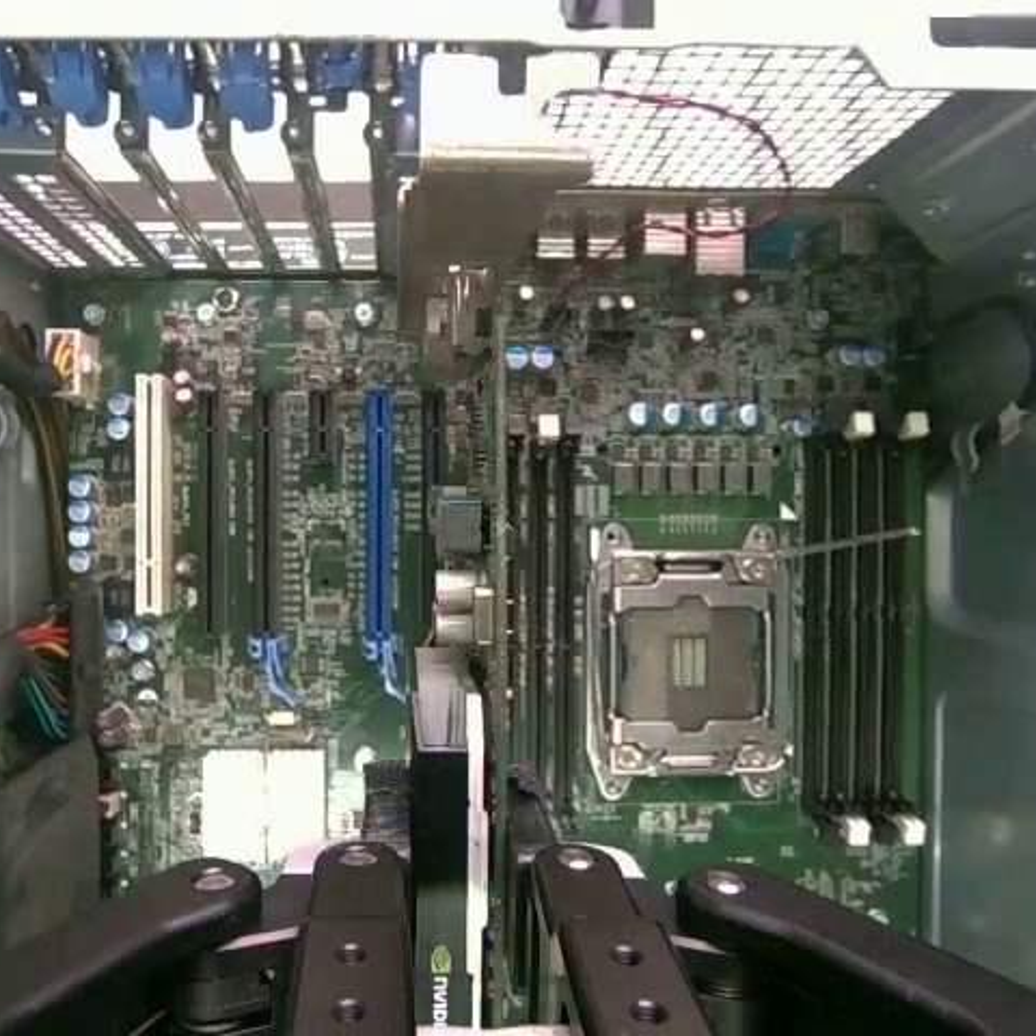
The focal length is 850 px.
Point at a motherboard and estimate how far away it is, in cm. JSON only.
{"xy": [670, 465], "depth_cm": 31.6}
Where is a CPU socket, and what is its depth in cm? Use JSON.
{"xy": [685, 663], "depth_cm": 31.5}
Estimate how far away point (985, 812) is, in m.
0.288
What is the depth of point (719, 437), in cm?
31.7
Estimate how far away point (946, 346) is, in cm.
30.6
